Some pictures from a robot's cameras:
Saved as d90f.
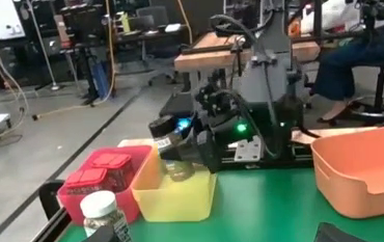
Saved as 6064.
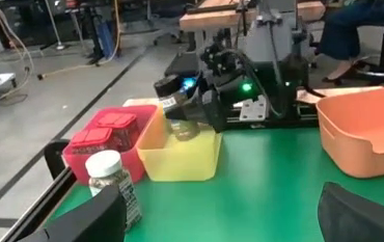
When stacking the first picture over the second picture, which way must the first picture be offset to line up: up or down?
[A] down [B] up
B

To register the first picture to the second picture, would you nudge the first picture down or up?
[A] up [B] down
A

